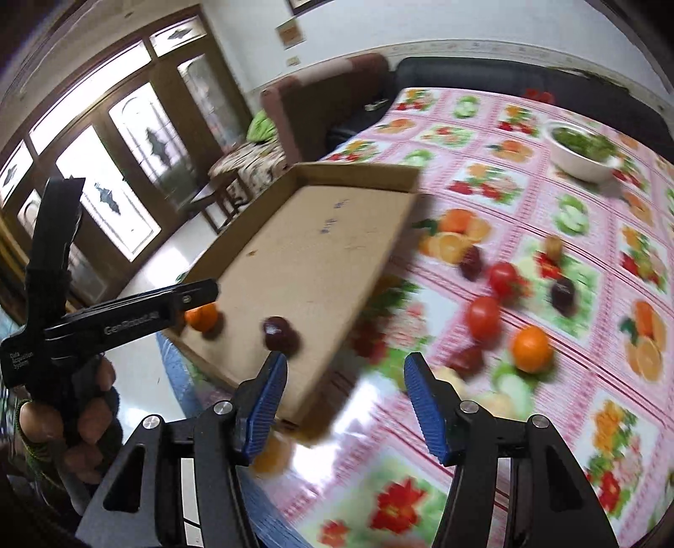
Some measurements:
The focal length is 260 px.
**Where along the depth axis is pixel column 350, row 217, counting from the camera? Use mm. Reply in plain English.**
Estimated at 301 millimeters.

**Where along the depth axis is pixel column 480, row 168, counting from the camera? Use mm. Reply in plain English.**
Estimated at 306 millimeters.

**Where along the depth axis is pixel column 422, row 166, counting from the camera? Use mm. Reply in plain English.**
Estimated at 344 millimeters.

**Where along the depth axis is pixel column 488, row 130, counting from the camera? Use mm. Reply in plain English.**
Estimated at 362 millimeters.

